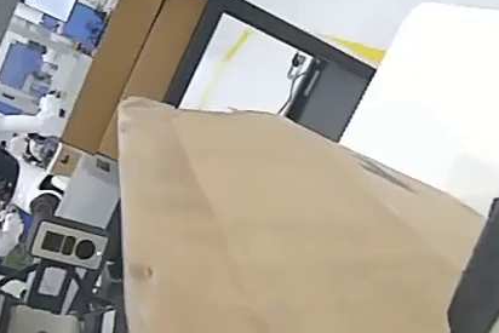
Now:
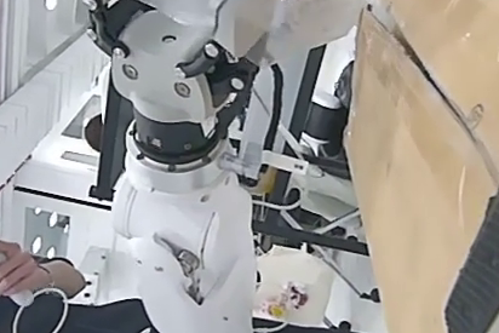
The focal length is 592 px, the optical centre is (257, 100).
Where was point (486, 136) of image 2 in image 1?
out of view
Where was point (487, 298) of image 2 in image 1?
on the gripper
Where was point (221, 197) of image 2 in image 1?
out of view
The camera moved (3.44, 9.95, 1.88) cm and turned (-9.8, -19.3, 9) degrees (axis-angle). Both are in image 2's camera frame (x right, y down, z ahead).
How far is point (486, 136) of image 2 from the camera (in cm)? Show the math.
Match in image 1: out of view, so can't triangulate
Depth by eye ≈ 19.7 cm
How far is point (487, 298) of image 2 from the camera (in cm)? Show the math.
Match in image 1: it moves with the camera, so can't triangulate
Depth by eye ≈ 8.2 cm
